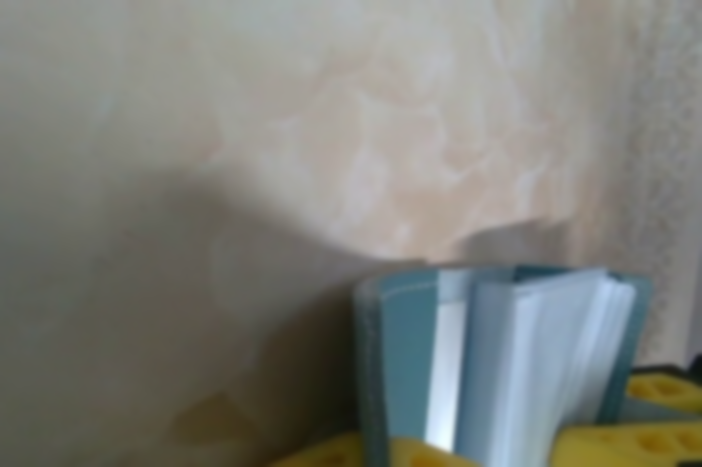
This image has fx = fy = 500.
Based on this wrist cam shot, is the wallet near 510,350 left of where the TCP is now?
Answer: No.
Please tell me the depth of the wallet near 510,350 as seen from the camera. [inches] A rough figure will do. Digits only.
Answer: 5
